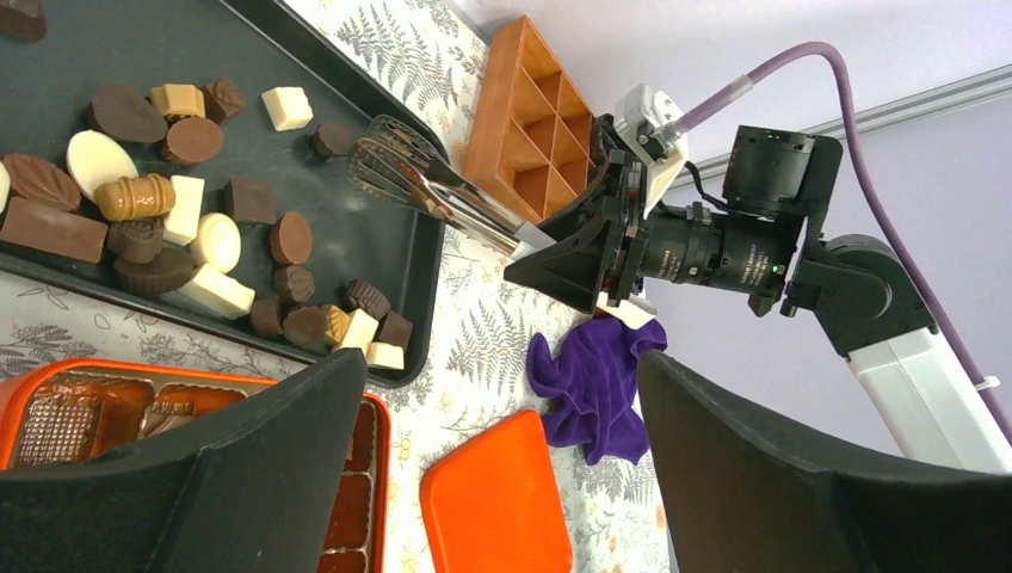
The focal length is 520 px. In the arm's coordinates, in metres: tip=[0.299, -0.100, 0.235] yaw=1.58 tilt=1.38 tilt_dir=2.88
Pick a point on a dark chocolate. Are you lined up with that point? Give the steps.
Dark chocolate: pixel (47, 229)
Spot straight below the gripper: (163, 415)
Gap right in the image ≈ -0.074 m
Gap up in the image ≈ 0.074 m
Image right, in the arm's axes = (cos(yaw), sin(yaw)) = (cos(1.58), sin(1.58)) = (-0.009, 1.000)
Image up, in the arm's axes = (-sin(yaw), cos(yaw)) = (-1.000, -0.009)
Move = gap right × image right + gap up × image up = -0.074 × (-0.009, 1.000) + 0.074 × (-1.000, -0.009) = (-0.073, -0.075) m
Target = tip + move = (0.299, -0.100) + (-0.073, -0.075) = (0.226, -0.175) m
Distance to move = √((-0.073)² + (-0.075)²) = 0.105 m
Lined up (within 0.02 m)? 0.105 ≥ 0.02, so no
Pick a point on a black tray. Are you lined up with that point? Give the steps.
Black tray: pixel (142, 42)
Spot straight below the gripper: (163, 415)
Gap right in the image ≈ -0.062 m
Gap up in the image ≈ 0.208 m
Image right, in the arm's axes = (cos(yaw), sin(yaw)) = (cos(1.58), sin(1.58)) = (-0.009, 1.000)
Image up, in the arm's axes = (-sin(yaw), cos(yaw)) = (-1.000, -0.009)
Move = gap right × image right + gap up × image up = -0.062 × (-0.009, 1.000) + 0.208 × (-1.000, -0.009) = (-0.207, -0.064) m
Target = tip + move = (0.299, -0.100) + (-0.207, -0.064) = (0.092, -0.164) m
Distance to move = √((-0.207)² + (-0.064)²) = 0.217 m
Lined up (within 0.02 m)? 0.217 ≥ 0.02, so no
